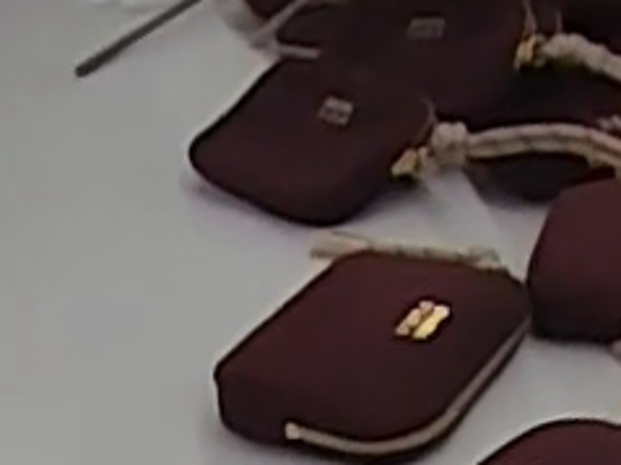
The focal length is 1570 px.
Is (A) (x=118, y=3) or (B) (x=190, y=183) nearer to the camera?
(B) (x=190, y=183)

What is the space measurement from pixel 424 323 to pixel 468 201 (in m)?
0.161

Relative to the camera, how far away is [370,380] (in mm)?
525

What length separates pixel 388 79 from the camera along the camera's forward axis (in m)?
0.753

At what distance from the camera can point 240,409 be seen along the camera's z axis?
0.522 metres

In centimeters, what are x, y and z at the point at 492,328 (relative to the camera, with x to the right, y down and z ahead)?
(6.2, 3.3, 53.2)

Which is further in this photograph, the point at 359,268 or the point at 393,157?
the point at 393,157

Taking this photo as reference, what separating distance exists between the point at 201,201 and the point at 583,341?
209 millimetres

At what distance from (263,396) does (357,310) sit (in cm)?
5.5

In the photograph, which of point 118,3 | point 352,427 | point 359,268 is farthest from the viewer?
point 118,3

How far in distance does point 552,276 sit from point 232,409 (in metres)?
0.139

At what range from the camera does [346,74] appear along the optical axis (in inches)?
29.74

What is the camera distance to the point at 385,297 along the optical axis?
1.796ft

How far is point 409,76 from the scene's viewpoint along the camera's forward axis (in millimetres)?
751

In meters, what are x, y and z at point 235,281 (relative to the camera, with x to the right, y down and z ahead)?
(-0.036, 0.024, 0.762)

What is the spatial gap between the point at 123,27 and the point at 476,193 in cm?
35.5

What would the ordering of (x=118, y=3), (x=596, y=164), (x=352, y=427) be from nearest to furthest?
(x=352, y=427), (x=596, y=164), (x=118, y=3)

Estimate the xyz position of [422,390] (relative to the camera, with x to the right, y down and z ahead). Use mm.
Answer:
(37, 52, 512)

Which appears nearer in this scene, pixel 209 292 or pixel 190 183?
pixel 190 183

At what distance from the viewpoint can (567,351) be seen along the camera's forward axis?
55.1 cm

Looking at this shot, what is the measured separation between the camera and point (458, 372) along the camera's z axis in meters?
0.520

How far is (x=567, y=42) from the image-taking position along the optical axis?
71.5 cm

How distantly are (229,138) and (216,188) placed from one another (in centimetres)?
2.8
